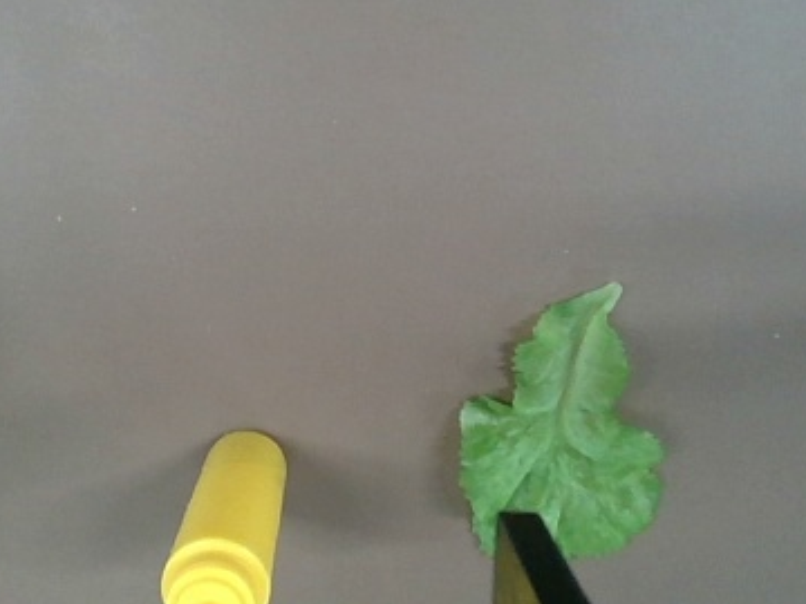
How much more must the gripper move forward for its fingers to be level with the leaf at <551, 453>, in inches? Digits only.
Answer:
12.2
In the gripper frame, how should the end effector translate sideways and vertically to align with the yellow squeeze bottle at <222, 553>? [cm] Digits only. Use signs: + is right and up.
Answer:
-2.3, -10.9
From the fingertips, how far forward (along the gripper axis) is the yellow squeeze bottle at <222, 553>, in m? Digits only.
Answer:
0.197
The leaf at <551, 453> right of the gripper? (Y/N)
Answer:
Y.
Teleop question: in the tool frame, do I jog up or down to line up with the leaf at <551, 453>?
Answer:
down
